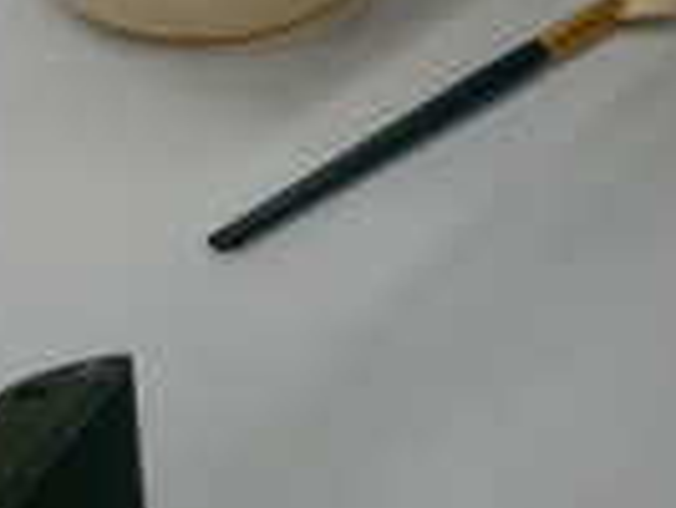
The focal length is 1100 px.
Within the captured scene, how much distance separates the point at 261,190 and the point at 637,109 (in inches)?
4.01

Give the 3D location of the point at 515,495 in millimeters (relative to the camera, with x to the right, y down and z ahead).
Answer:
(34, 45, 202)

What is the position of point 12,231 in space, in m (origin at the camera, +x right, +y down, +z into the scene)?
(-0.074, -0.005, 0.261)

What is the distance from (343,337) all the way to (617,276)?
6.4 centimetres

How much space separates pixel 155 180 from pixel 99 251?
27mm

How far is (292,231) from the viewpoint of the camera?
25.7 cm

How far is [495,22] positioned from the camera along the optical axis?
318 millimetres

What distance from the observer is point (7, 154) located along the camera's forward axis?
0.280 meters

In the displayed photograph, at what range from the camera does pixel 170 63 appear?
0.308m

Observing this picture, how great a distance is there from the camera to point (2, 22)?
0.324m

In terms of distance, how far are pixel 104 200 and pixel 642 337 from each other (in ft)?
0.422

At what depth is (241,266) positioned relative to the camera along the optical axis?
0.817 ft

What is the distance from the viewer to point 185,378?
226 millimetres

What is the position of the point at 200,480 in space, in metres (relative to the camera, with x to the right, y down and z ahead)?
(-0.025, 0.043, 0.207)

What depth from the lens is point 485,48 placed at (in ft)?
1.017

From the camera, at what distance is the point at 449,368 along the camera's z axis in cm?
22.6
